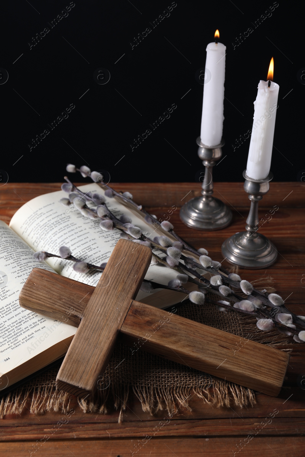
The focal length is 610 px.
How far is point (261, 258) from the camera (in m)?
0.64
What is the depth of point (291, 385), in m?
0.52
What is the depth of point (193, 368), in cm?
52.6
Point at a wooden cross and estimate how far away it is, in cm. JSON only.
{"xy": [140, 325], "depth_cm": 51.6}
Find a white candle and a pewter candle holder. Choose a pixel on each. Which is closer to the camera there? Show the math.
White candle: at (262, 129), depth ≈ 57.7 cm
Pewter candle holder: at (249, 239), depth ≈ 64.0 cm
Depths: 57.7 < 64.0
Closer to the camera: white candle
